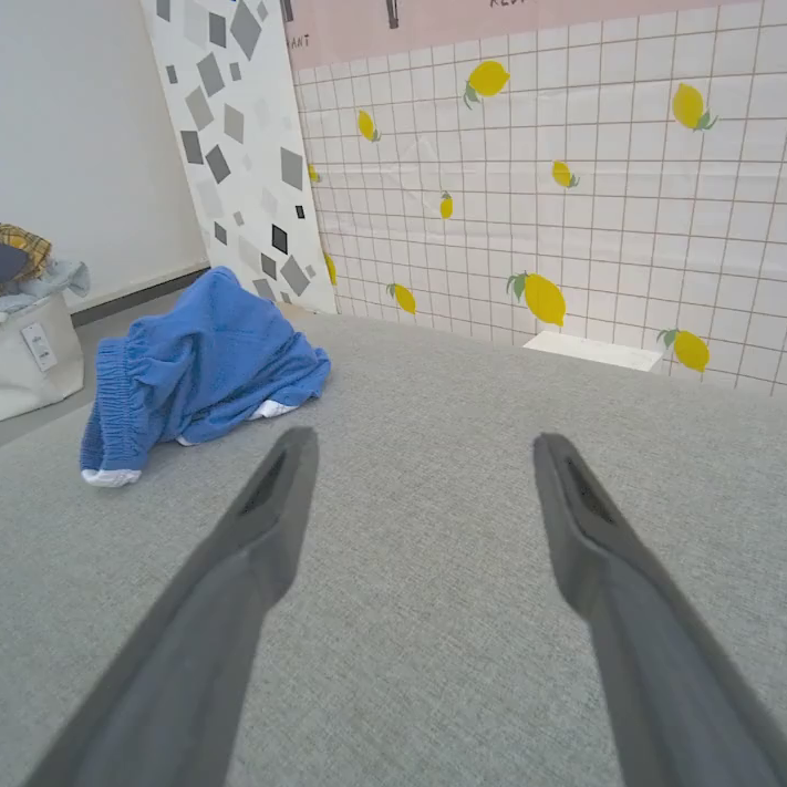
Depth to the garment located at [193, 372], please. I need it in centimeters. 34.5
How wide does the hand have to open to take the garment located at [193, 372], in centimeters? 8.8
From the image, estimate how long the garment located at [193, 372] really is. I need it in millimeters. 137
